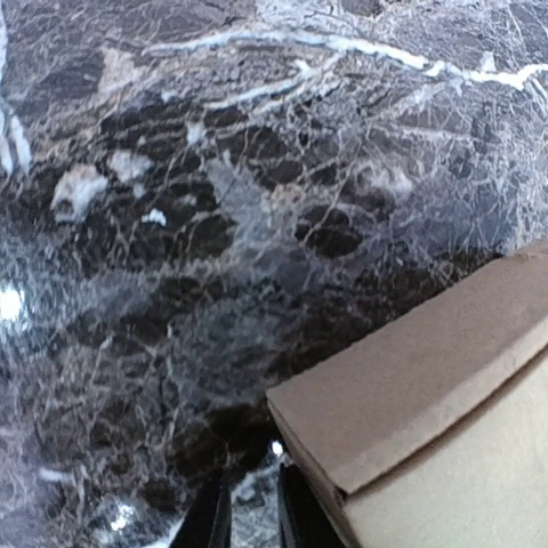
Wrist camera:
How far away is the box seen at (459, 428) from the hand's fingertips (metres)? 0.056
